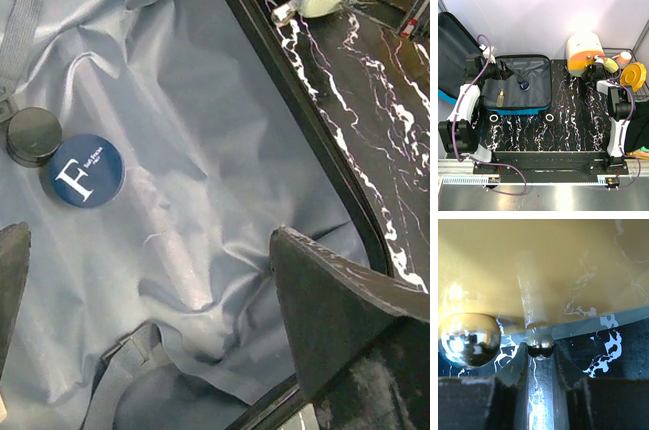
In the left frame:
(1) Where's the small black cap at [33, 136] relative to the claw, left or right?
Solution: left
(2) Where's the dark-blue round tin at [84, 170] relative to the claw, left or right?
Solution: left
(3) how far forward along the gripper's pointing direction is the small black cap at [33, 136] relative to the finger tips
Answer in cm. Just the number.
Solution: 18.2
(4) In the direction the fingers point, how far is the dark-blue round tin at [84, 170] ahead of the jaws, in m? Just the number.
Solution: 0.161
